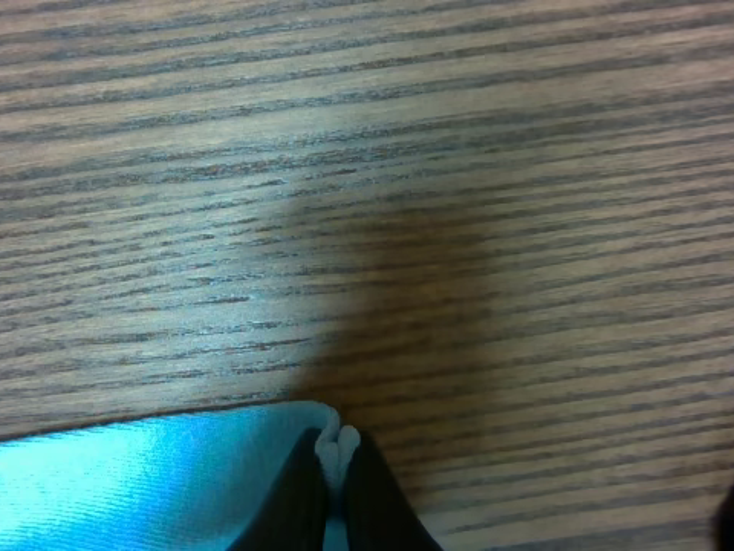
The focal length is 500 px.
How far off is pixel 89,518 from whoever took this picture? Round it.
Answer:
The depth is 9 cm.
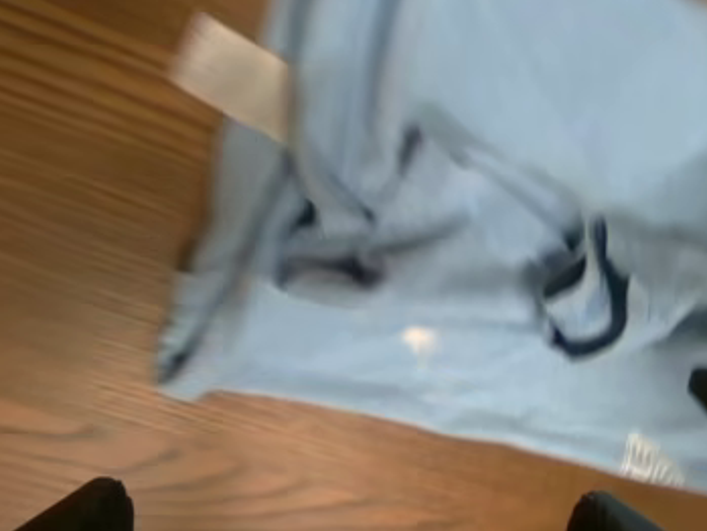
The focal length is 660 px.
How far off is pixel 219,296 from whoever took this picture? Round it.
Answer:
The depth is 27 cm.
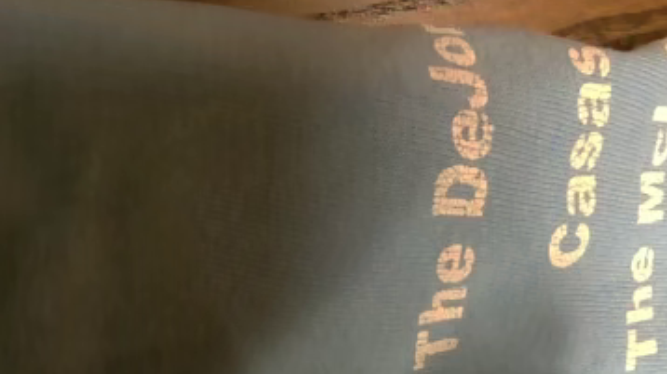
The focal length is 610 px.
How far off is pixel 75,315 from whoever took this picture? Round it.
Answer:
The depth is 9 cm.
